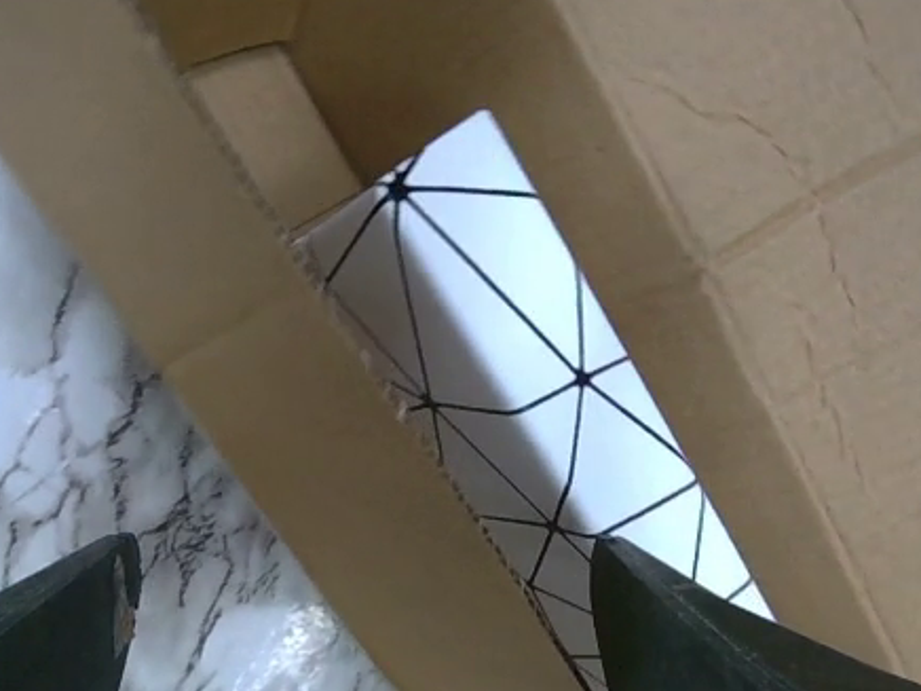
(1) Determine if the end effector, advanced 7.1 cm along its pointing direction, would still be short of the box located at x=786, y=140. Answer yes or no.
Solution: no
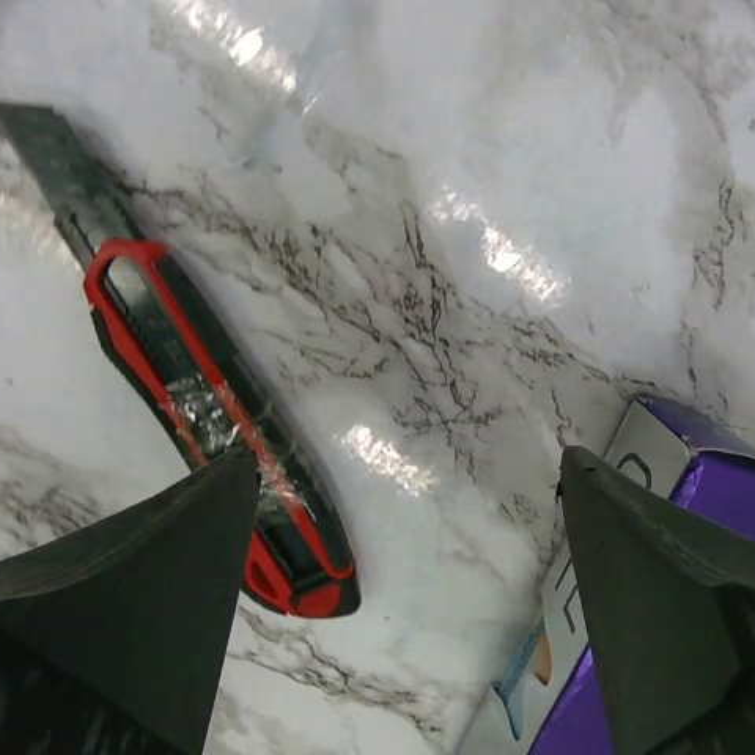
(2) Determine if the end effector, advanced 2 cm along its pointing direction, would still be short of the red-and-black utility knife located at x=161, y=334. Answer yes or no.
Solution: yes
